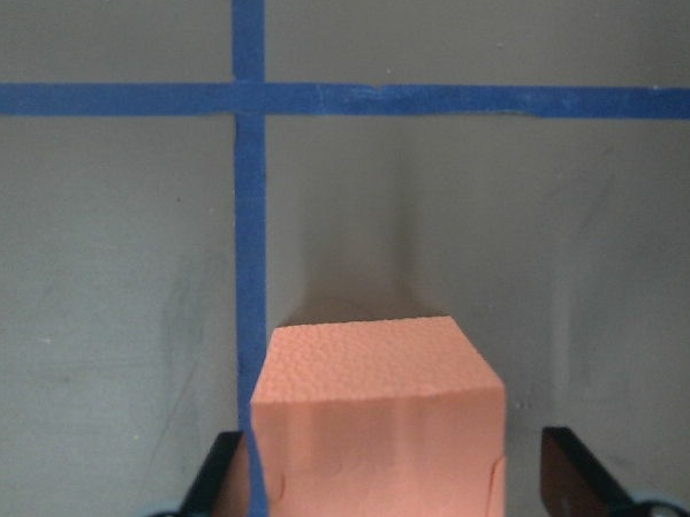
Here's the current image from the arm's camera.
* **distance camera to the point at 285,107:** 16.7 centimeters
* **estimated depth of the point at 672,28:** 16.5 centimeters
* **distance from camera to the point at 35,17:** 16.1 centimeters
